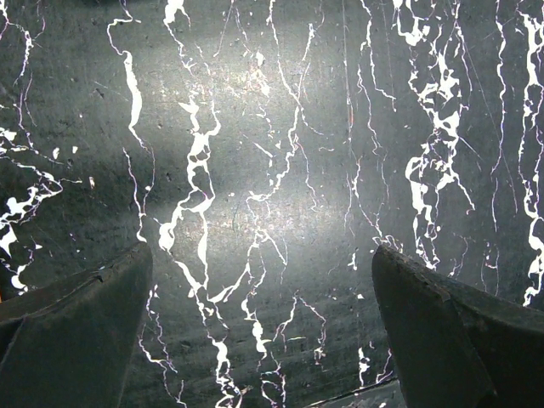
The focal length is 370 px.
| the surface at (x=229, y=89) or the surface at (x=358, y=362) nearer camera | The surface at (x=229, y=89). |
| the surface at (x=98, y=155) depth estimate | 9.7 in. |
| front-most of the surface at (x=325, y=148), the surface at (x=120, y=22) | The surface at (x=120, y=22). |
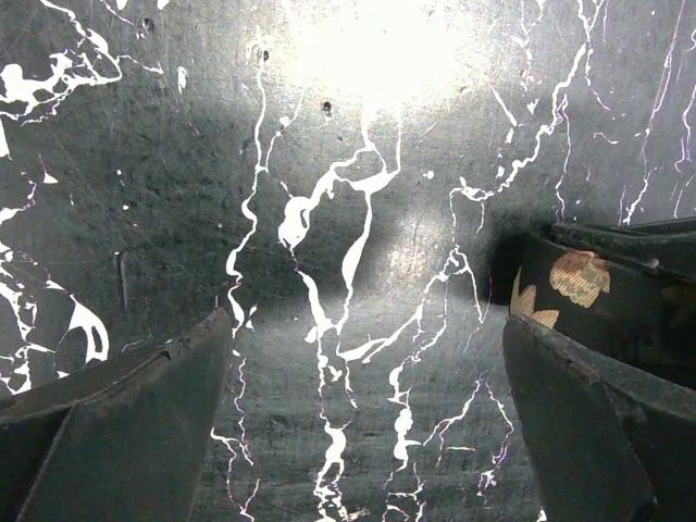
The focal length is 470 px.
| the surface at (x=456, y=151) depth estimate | 7.5 in. |
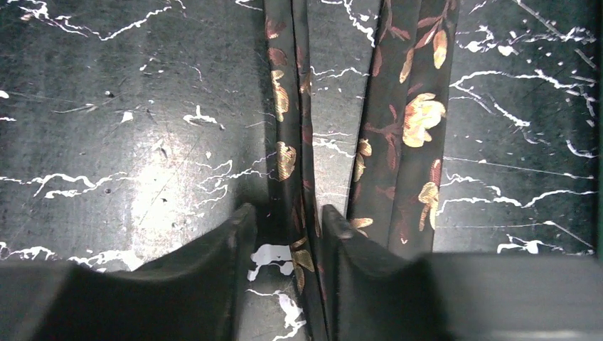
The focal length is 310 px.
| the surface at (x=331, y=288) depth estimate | 3.9 in. |
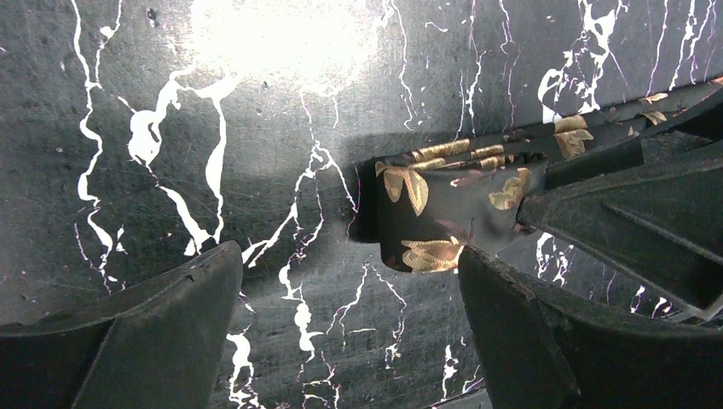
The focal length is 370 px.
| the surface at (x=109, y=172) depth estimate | 5.5 in. |
